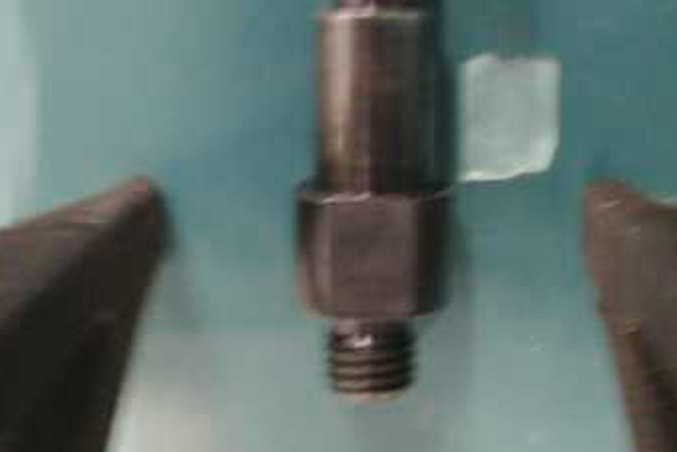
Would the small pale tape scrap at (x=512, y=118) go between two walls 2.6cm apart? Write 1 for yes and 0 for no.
1
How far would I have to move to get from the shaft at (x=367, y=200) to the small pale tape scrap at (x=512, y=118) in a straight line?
25mm or so.
